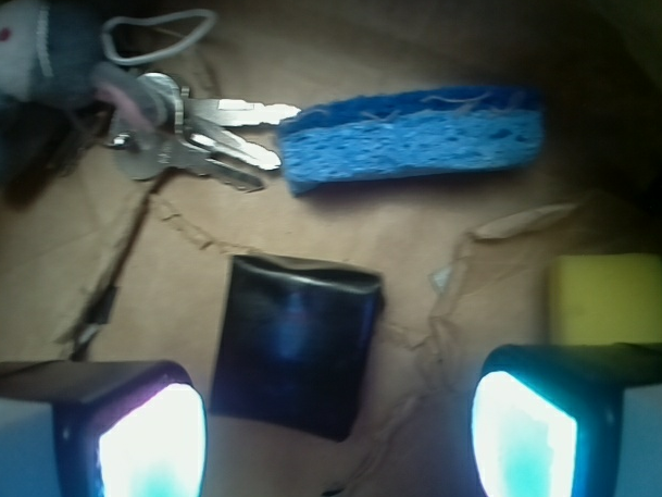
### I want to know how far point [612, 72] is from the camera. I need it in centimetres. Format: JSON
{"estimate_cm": 9.3}

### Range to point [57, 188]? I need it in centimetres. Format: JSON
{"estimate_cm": 11.8}

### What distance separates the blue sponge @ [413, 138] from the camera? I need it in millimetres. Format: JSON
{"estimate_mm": 89}

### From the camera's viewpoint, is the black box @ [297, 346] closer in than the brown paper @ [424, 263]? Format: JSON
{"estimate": true}

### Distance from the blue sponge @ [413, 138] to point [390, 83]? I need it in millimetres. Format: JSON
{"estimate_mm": 36}

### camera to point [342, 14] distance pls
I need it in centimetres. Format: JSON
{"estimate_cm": 11.1}

